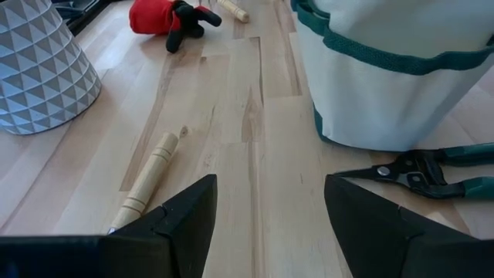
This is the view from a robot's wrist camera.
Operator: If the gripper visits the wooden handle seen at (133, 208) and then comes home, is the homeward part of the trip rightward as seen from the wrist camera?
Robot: yes
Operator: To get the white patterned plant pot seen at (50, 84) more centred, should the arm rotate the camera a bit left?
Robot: yes
